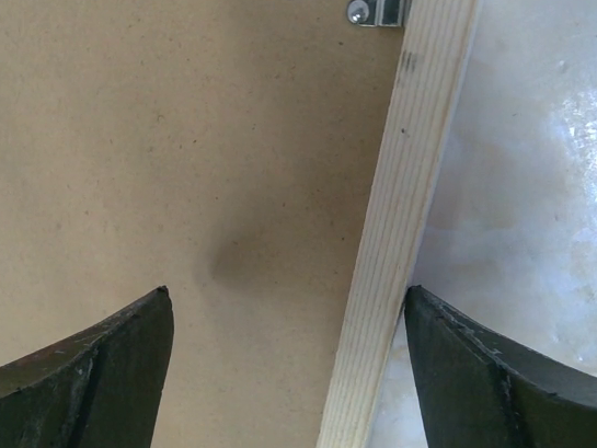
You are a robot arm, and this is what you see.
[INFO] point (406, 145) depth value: 13.8 cm.
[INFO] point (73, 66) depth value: 17.6 cm.
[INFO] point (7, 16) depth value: 18.2 cm.
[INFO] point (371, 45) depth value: 13.8 cm.
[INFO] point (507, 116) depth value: 13.0 cm.
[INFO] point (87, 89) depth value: 17.7 cm.
